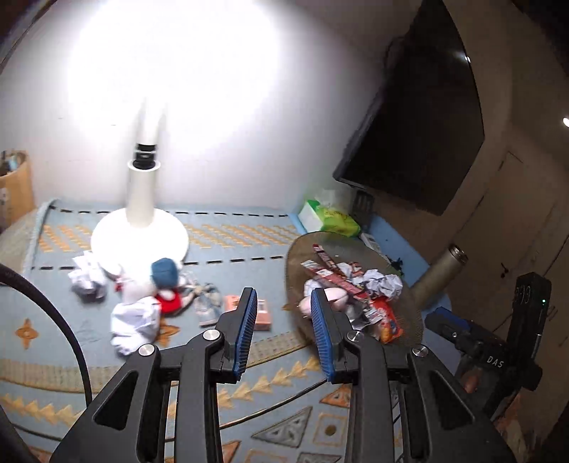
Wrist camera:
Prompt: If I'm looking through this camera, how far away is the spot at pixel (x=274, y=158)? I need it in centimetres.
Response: 42.4 cm

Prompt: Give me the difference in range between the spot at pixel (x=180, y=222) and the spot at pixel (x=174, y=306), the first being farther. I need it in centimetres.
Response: 11.4 cm

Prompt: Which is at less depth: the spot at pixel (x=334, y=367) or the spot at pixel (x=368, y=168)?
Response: the spot at pixel (x=334, y=367)

